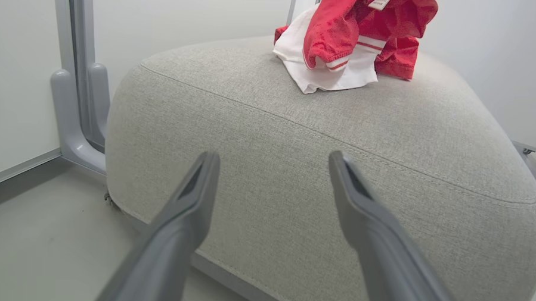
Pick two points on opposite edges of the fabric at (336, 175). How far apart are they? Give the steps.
True size ≈ 50.6 cm
Edges: (144, 60), (532, 293)
Size in the image = √((532 − 144)² + (293 − 60)²) = 453 px
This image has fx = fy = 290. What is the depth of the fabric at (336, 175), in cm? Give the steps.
Distance from the camera = focal length × true size / size in the image = 290 × 50.6 / 453 = 32.4 cm
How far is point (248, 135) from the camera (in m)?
0.312
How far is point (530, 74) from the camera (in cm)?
110.6
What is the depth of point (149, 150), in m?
0.366
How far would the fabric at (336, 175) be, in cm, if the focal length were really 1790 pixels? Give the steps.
Distance from the camera = focal length × true size / size in the image = 1790 × 50.6 / 453 = 199.9 cm
